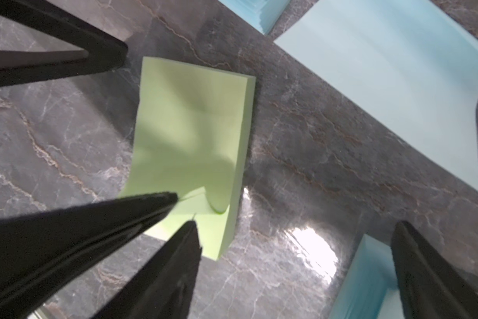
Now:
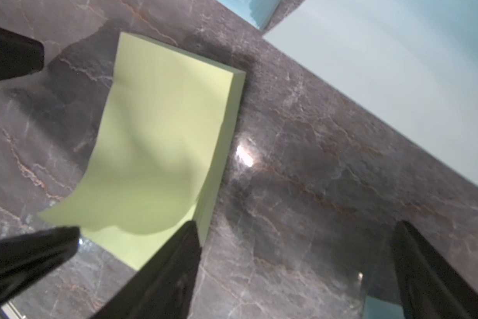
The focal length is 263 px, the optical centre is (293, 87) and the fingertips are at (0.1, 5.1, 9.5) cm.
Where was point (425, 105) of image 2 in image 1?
[398, 104]
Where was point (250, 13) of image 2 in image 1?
[259, 21]
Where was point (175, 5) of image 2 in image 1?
[190, 10]
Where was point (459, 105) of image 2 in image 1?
[424, 105]
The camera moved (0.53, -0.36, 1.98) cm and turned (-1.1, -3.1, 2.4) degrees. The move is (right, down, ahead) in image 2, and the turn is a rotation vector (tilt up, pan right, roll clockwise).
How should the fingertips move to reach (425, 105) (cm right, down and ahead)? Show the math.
Same point in image 1: (398, 104)
Lens distortion: small
With the camera's turn undone = (398, 104) rotated by (1.1, 3.1, -2.4) degrees = (415, 94)
Shift in y = 94 - 105 = -11 px
Pixels from centre = 94 - 87 = 7 px
Depth = (focal length · move down - pixels from centre · move ahead) / shift = (263 · (-0.36) - 7 · 1.98) / (-11) = (-94.68 - 13.86) / (-11) = -108.54 / (-11) = 9.9 cm
Right of the camera = (x - centre x) · depth / focal length = (425 - 293) · 9.9 / 263 = 5.0 cm
Down from the camera = (y - centre y) · depth / focal length = (105 - 87) · 9.9 / 263 = 0.7 cm
Offset = (right, down, depth) - fingertips = (5.0, 0.7, 9.9) - (0.1, 5.1, 9.5) = (4.9, -4.4, 0.4) cm
Is that point where the fingertips would close? no
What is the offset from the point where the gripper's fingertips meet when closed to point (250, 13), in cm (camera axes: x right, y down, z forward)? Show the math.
Same point in image 1: (259, 21)
Lens distortion: small
With the camera's turn undone = (259, 21) rotated by (1.1, 3.1, -2.4) degrees = (270, 17)
Shift in x = 270 - 250 = 20 px
Pixels from centre = 270 - 293 = -23 px
Depth = (focal length · move right - pixels from centre · move ahead) / shift = (263 · 0.53 - (-23) · 1.98) / 20 = (139.39 - (-45.54)) / 20 = 184.93 / 20 = 9.2 cm
Right of the camera ≈ -1.5 cm
Down from the camera ≈ -2.4 cm
Offset = (right, down, depth) - fingertips = (-1.5, -2.4, 9.2) - (0.1, 5.1, 9.5) = (-1.6, -7.5, -0.3) cm
Is that point where the fingertips would close? no
